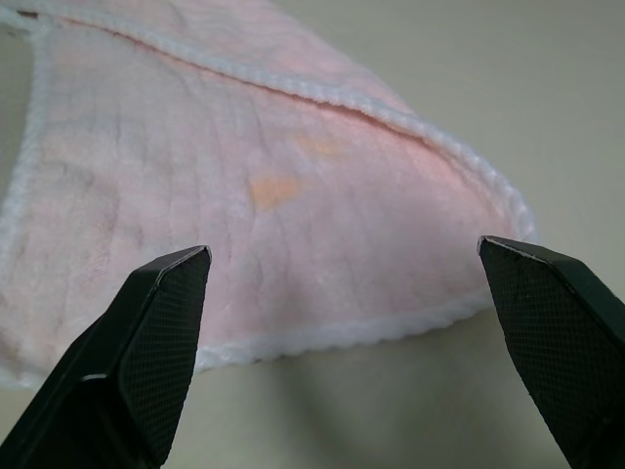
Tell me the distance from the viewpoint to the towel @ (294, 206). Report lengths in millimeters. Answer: about 175 mm
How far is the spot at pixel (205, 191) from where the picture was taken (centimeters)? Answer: about 17.8 cm
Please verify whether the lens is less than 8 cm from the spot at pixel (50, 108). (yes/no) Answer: no
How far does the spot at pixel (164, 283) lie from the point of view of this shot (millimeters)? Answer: about 72 mm
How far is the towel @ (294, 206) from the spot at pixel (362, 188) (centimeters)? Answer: about 3.5 cm
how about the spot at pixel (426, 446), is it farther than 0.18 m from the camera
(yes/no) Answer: no
